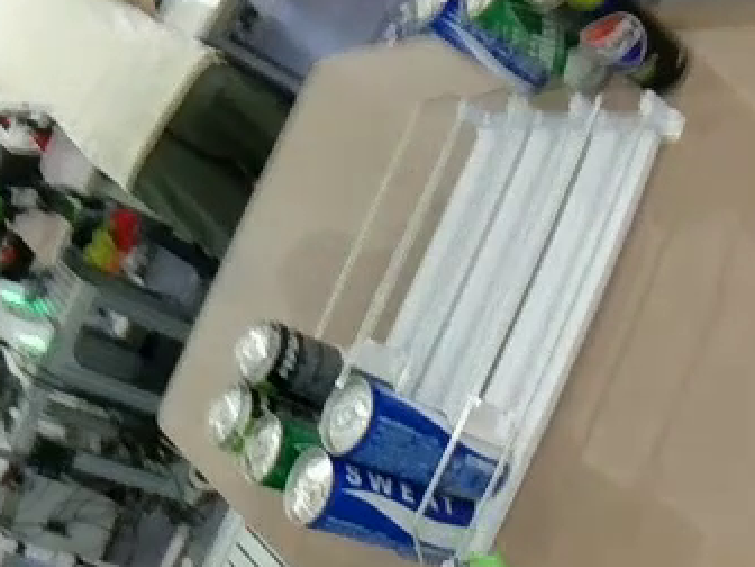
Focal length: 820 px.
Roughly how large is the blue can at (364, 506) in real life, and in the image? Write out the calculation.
Actual size ≈ 13.3 cm
Opposite edges: (288, 479), (464, 541)
Apparent size = √((464 - 288)² + (541 - 479)²) = 187 px
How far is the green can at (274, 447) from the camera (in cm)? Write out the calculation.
Actual size ≈ 5.9 cm
Opposite edges: (247, 478), (300, 419)
Apparent size = √((300 - 247)² + (478 - 419)²) = 79 px
Depth = focal length · actual size / apparent size = 820 · 5.9 / 79 = 61.2 cm
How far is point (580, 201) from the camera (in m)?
0.59
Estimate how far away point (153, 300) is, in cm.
295.2
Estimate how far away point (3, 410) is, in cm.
285.7
